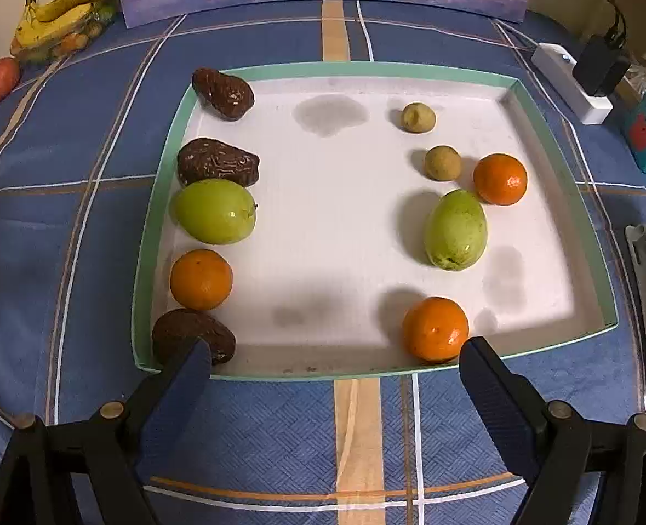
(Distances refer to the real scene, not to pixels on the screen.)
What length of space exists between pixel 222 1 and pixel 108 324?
16.39 inches

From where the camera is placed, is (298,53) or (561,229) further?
(298,53)

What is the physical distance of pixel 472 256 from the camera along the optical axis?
0.172 m

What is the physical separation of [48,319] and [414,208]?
28.1 cm

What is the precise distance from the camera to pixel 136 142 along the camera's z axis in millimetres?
247

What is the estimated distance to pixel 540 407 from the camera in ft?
0.213

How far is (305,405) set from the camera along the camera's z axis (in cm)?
17.3

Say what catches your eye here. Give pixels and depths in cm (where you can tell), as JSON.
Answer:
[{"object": "shallow white tray", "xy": [335, 368]}, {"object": "dark wrinkled fruit", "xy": [223, 92], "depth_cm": 22.2}, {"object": "orange", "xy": [500, 179], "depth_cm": 19.2}, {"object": "green fruit", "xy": [455, 229], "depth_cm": 17.2}, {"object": "blue plaid tablecloth", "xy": [280, 442], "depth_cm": 16.4}]

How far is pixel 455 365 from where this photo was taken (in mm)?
162

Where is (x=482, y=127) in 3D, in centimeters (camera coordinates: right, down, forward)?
(13.6, -11.4, 24.7)

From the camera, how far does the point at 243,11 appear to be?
0.333m

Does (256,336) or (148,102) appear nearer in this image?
(256,336)

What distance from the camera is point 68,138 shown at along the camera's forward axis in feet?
0.836

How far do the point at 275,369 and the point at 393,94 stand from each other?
23.6cm

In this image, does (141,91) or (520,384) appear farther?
(141,91)

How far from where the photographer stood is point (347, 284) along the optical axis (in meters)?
0.197

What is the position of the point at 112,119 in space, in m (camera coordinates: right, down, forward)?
(-0.208, -0.137, 0.260)

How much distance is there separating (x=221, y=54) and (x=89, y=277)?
24.9 cm
